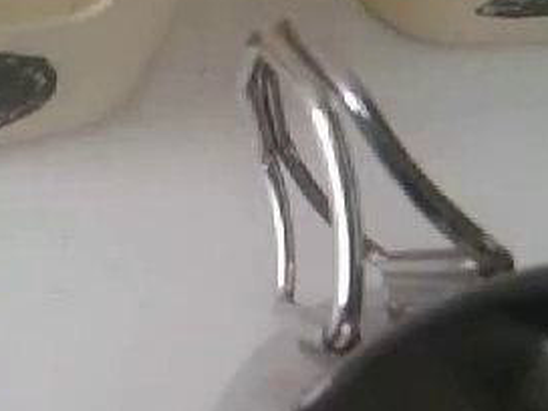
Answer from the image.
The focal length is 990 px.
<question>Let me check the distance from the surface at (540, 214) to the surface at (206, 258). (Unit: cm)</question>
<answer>14.4 centimetres</answer>
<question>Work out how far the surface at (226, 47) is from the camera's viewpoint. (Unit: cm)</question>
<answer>40.1 centimetres</answer>
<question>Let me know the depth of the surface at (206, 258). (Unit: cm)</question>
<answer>36.4 centimetres</answer>
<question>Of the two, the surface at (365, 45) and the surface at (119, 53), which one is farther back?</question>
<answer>The surface at (365, 45)</answer>
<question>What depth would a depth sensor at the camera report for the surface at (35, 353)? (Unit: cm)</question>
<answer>33.1 centimetres</answer>
